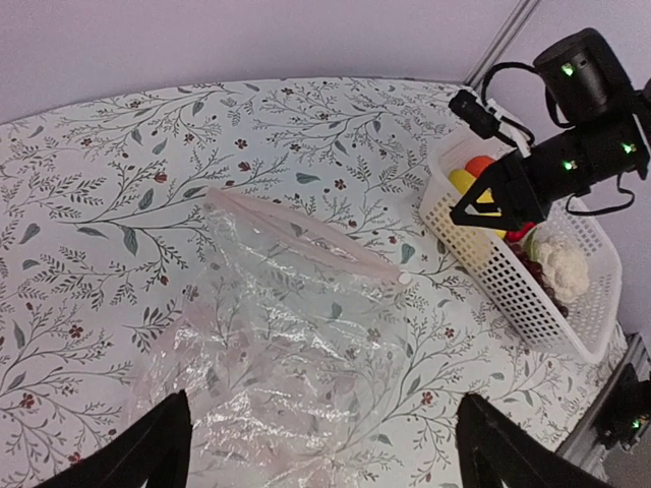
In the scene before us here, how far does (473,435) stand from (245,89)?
1.735 feet

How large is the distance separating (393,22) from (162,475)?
66.7 cm

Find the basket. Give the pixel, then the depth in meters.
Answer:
(529, 295), 0.358 meters

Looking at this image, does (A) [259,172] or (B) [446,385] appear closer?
(B) [446,385]

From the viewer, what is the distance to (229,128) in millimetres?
447

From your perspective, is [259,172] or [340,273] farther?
[259,172]

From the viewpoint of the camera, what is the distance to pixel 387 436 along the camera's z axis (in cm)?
31.4

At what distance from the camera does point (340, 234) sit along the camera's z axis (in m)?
0.413

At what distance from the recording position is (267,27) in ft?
1.476

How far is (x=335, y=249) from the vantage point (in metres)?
0.402

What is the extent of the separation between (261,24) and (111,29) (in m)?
0.218

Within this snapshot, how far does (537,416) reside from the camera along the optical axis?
14.60 inches

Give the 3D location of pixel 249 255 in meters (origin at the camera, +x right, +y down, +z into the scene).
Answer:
(-0.079, 0.017, 0.368)

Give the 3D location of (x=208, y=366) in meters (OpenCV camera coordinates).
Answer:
(-0.108, 0.119, 0.300)

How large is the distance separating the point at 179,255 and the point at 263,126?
0.738 feet

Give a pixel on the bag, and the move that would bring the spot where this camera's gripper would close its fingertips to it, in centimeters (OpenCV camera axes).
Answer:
(296, 347), offset (-2.6, 5.6, 24.2)

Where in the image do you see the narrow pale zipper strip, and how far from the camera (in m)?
(306, 237), 0.400 m

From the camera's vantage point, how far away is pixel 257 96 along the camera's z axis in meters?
0.494

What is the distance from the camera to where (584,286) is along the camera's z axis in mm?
408

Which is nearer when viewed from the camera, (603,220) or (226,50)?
(226,50)
